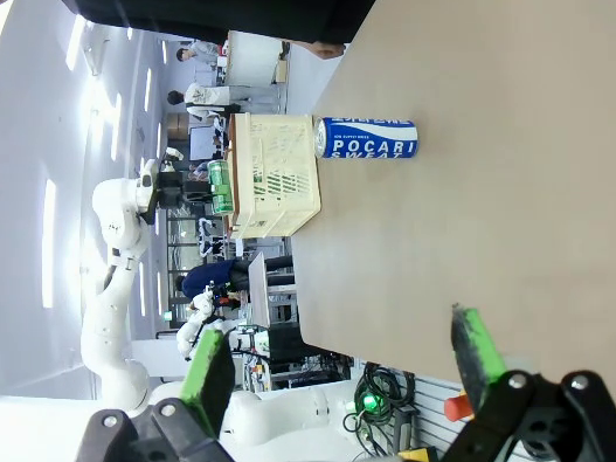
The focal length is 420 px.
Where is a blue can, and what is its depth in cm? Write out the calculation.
Position in the image: (367, 139)
Edges: (367, 119), (367, 158)
Size in the image = 158 - 119 = 39 px
Actual size ≈ 4.8 cm
Depth = focal length × actual size / size in the image = 420 × 4.8 / 39 = 51.7 cm
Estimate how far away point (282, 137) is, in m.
0.972
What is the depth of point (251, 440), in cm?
90.7
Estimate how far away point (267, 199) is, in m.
0.935
